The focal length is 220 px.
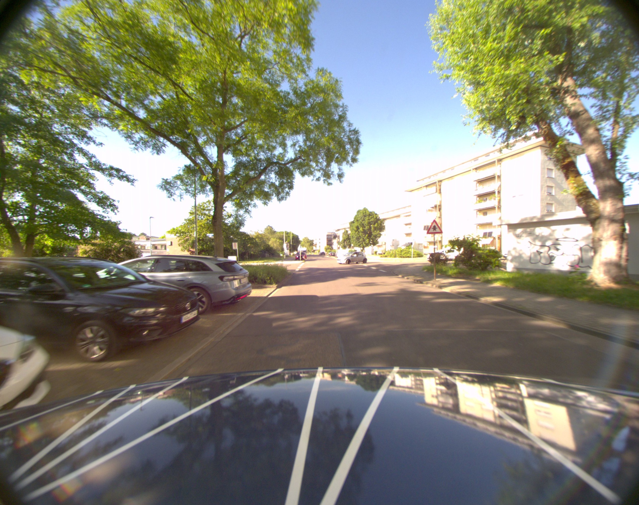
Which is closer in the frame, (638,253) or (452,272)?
(638,253)

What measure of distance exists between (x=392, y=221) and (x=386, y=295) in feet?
222

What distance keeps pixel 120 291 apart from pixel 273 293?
19.5 ft

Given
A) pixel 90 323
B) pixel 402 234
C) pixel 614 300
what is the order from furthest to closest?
pixel 402 234
pixel 614 300
pixel 90 323

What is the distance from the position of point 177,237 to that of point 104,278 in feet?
112

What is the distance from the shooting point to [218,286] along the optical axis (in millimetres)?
5808

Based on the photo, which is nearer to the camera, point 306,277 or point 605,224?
point 605,224

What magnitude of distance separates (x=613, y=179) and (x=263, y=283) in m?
12.6

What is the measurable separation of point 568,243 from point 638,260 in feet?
6.29

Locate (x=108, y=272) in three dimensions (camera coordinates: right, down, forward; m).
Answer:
(-4.23, 0.35, 4.47)

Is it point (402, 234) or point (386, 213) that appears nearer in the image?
point (402, 234)

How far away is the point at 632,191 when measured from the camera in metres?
6.67

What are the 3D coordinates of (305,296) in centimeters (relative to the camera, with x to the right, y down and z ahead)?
(-60, 161, 879)

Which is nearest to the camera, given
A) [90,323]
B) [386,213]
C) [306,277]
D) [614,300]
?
[90,323]

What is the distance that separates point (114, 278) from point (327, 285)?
788 cm

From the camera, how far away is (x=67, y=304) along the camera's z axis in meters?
3.29

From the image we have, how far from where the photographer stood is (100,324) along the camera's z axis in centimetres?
321

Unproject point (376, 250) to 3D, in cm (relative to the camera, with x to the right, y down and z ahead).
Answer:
(1765, -153, 7167)

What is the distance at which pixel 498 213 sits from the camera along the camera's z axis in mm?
41025

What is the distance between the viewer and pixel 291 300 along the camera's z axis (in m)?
8.09

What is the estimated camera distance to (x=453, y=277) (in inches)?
486

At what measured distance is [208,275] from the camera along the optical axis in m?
6.85

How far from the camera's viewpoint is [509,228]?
37.6 feet
